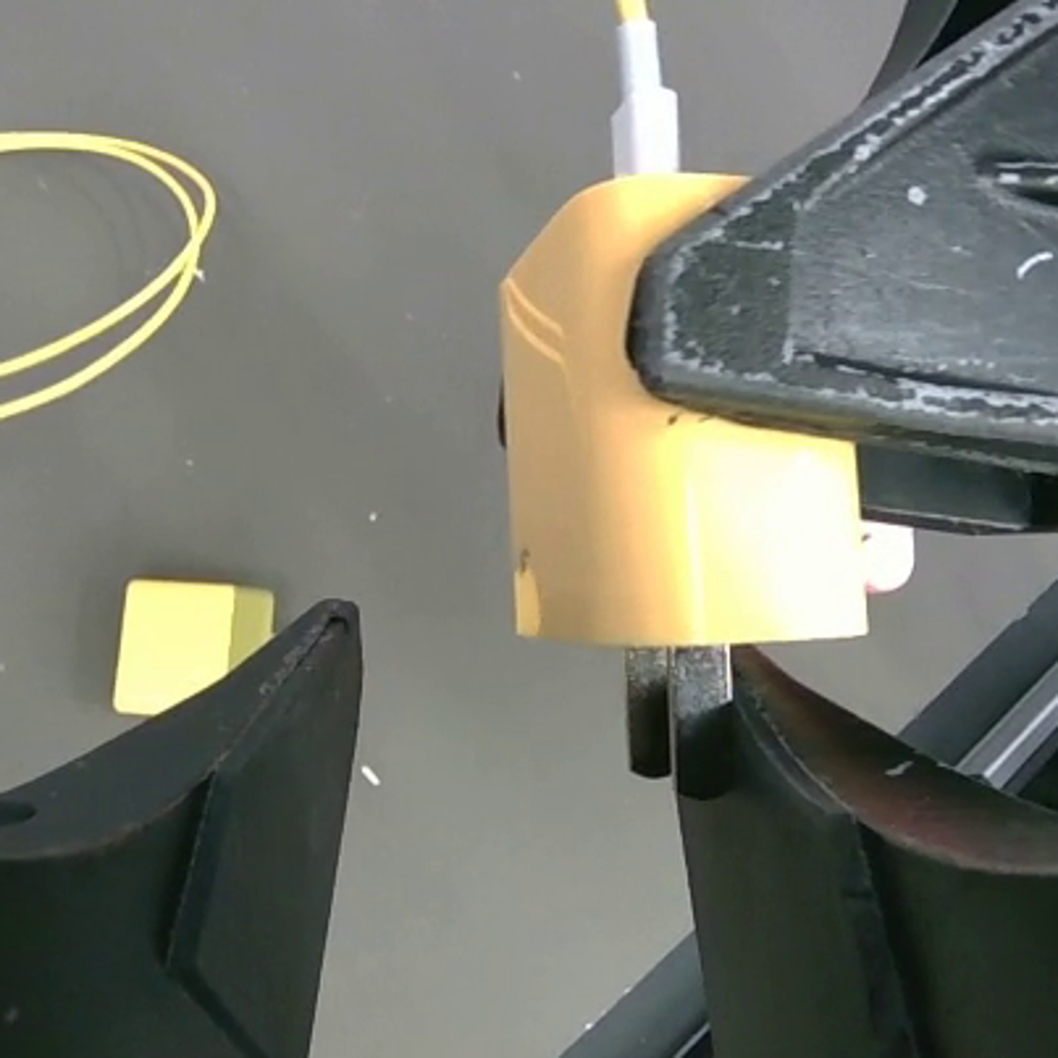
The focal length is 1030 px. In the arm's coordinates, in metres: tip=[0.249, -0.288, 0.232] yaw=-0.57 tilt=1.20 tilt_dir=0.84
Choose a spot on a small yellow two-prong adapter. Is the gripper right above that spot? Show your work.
Small yellow two-prong adapter: at (673, 526)
Going straight down, the gripper lands at: (508, 621)
Gap right in the picture ≈ -0.010 m (measured in the arm's xy plane; from this camera angle, the point appears right of the landing spot)
Gap up in the picture ≈ -0.001 m
Picture right, in the arm's axes = (cos(yaw), sin(yaw)) = (cos(-0.57), sin(-0.57)) = (0.842, -0.540)
Picture up, in the arm's axes = (-sin(yaw), cos(yaw)) = (0.540, 0.842)
Move = gap right * picture right + gap up * picture up = -0.010 * (0.842, -0.540) + (-0.001) * (0.540, 0.842) = (-0.009, 0.005) m
Target = tip + move = (0.249, -0.288) + (-0.009, 0.005) = (0.240, -0.283) m
Distance to move = sqrt((-0.009)^2 + 0.005^2) = 0.010 m
Lined up (within 0.02 m)? 0.010 < 0.02, so yes
